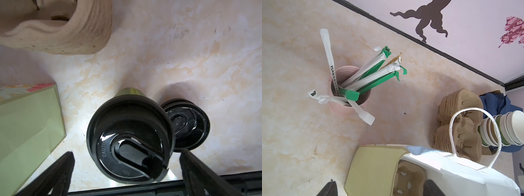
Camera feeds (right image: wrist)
* **the cardboard carrier at column 407, row 186 left/right of gripper:** right
* **the cardboard carrier at column 407, row 186 offset from fingertips along pointing direction:** 21.4 centimetres
